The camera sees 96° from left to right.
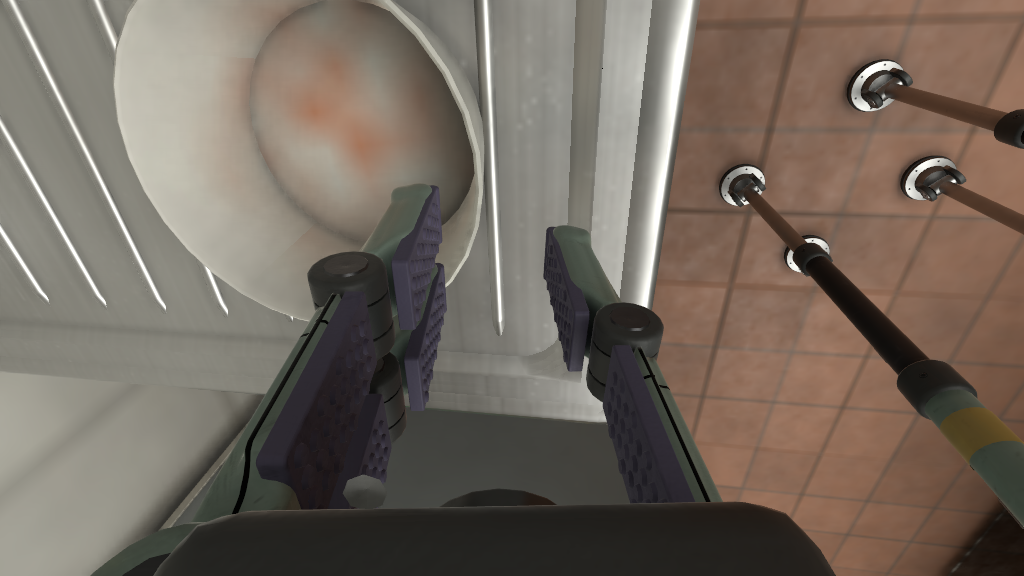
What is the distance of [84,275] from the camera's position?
29.5cm

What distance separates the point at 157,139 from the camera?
7.26 inches

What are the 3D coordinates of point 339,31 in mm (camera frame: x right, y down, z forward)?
(-74, -110, 198)

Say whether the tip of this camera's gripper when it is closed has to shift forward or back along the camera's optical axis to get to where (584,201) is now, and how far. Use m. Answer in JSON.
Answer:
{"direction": "forward", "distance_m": 0.088}

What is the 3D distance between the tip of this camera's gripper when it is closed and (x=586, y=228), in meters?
0.106

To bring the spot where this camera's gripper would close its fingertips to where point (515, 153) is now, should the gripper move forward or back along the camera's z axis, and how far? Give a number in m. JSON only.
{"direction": "forward", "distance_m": 0.086}

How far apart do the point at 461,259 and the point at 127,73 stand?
135 mm

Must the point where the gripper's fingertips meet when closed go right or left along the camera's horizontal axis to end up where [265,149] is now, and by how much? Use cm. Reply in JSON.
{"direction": "left", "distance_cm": 11.9}

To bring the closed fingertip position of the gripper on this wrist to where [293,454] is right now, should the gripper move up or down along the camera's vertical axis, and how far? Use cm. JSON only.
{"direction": "down", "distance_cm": 2.2}

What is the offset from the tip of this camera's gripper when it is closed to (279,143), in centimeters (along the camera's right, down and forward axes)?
(-11.0, -6.9, 9.5)

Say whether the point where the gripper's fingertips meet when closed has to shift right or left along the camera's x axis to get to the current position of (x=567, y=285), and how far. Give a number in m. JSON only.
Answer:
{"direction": "right", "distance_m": 0.019}

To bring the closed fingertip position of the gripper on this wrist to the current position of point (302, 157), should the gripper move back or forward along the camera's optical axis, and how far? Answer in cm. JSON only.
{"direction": "forward", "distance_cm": 9.7}

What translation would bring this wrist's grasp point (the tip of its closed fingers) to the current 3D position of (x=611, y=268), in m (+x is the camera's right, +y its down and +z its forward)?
(0.056, -0.008, 0.103)

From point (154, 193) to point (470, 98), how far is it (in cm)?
13.4

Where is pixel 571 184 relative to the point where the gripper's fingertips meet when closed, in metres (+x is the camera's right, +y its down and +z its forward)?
(0.034, -0.048, 0.089)

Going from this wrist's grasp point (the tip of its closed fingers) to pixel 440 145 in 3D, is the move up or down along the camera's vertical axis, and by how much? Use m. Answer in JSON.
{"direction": "up", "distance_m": 0.065}

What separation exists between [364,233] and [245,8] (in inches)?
4.24

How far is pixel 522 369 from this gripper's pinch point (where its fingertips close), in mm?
157

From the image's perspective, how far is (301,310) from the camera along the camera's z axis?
20.9 centimetres

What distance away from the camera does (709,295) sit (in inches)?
48.55
